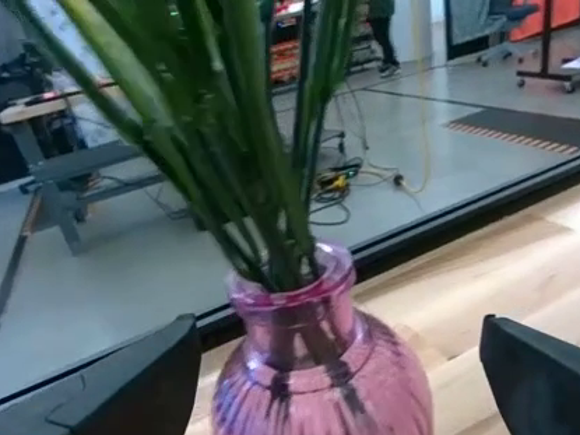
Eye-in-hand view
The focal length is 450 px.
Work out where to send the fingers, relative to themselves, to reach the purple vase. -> 0.6 cm to the left, 1.1 cm down, 1.1 cm back
